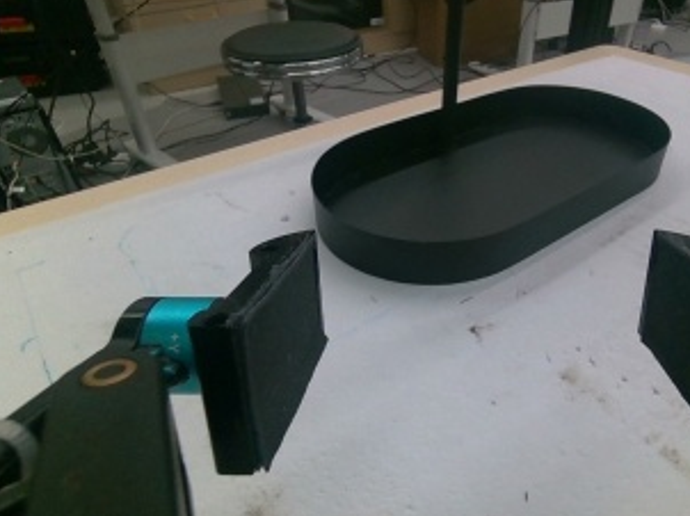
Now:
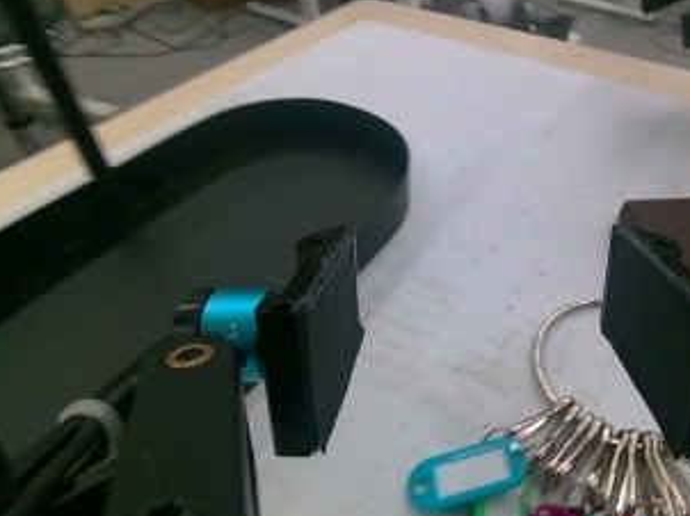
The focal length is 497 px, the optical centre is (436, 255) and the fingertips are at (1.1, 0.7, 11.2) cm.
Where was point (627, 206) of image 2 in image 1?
out of view
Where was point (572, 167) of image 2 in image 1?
out of view
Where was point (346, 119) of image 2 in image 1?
[613, 108]
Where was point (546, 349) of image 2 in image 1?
out of view
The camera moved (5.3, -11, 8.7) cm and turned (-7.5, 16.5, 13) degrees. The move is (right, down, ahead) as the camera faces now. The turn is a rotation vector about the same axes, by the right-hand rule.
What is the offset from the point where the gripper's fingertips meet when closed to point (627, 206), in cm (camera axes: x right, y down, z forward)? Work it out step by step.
In image 1: out of view, so can't triangulate
Estimated depth ≈ 29.0 cm
Right of the camera = (x - centre x) × depth / focal length = (627 - 436) × 29.0 / 497 = 11.1 cm
Down from the camera = (y - centre y) × depth / focal length = (206 - 255) × 29.0 / 497 = -2.9 cm
From the fingertips = (right, down, depth) - fingertips = (11.1, -2.9, 29.0) - (1.1, 0.7, 11.2) = (10.0, -3.6, 17.8) cm
Would the fingertips close on that exact spot? no
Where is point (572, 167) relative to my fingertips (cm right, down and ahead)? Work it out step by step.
In image 1: out of view, so can't triangulate
Estimated depth ≈ 35.8 cm
Right of the camera = (x - centre x) × depth / focal length = (572 - 436) × 35.8 / 497 = 9.8 cm
Down from the camera = (y - centre y) × depth / focal length = (167 - 255) × 35.8 / 497 = -6.3 cm
From the fingertips = (right, down, depth) - fingertips = (9.8, -6.3, 35.8) - (1.1, 0.7, 11.2) = (8.7, -7.0, 24.6) cm
Would the fingertips close on that exact spot? no
